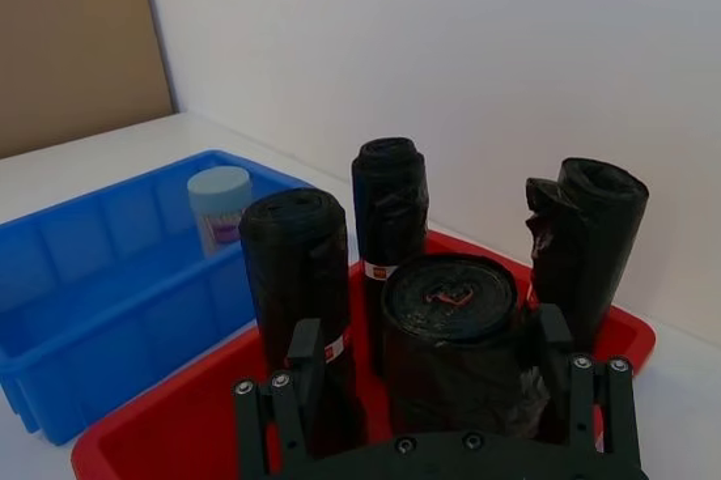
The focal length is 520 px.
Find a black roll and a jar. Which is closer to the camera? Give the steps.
Black roll: at (452, 338), depth ≈ 15.6 cm
Jar: at (219, 207), depth ≈ 41.1 cm
Comparison: 15.6 < 41.1
Answer: black roll
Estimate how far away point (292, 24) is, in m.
0.577
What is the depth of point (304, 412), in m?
0.139
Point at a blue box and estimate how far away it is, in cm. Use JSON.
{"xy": [92, 298], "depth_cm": 42.2}
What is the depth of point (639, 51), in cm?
33.6
